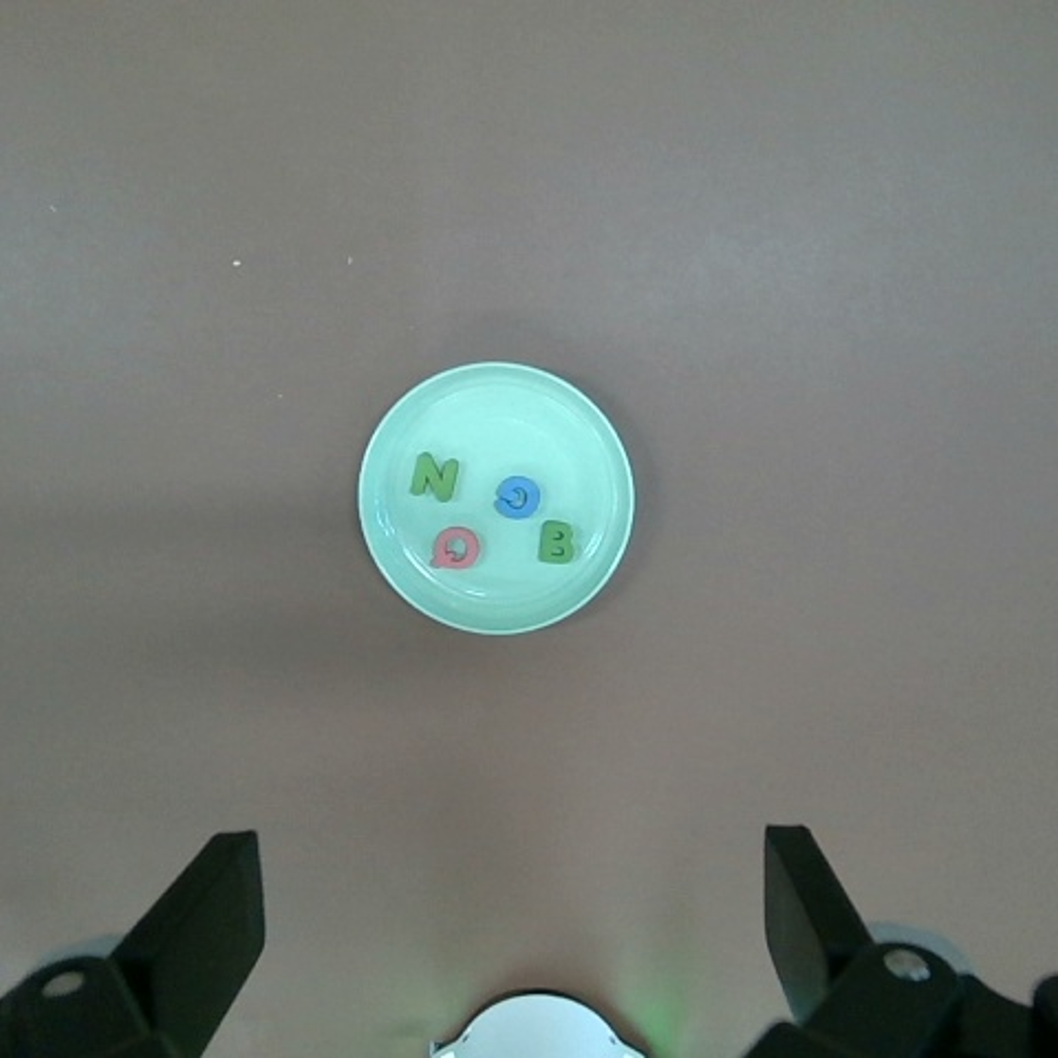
Width of the mint green plate located at 492,479 please. Give it in inches. Leave out the unit. 7.8
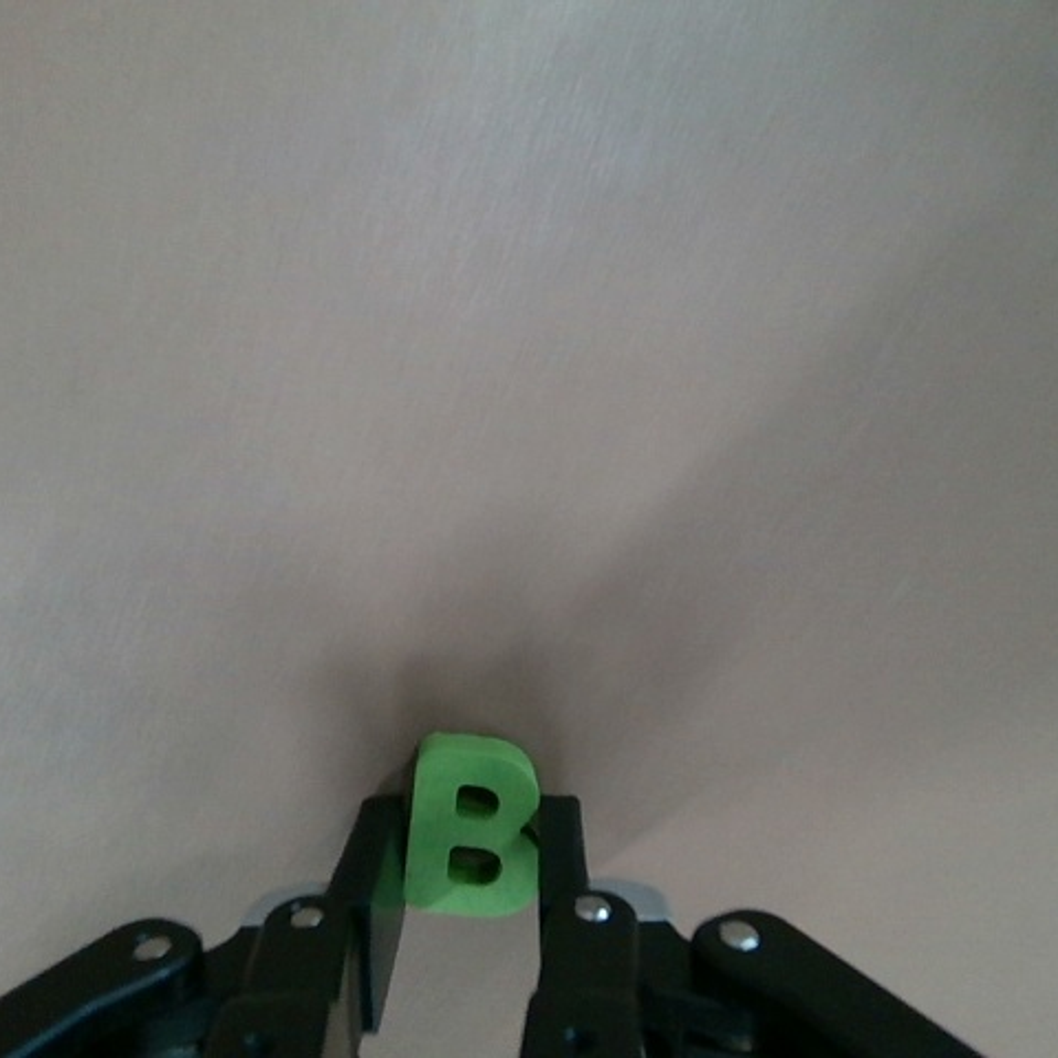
Width of the green letter located at 472,860 please. Give it in inches. Leave out the unit. 0.8
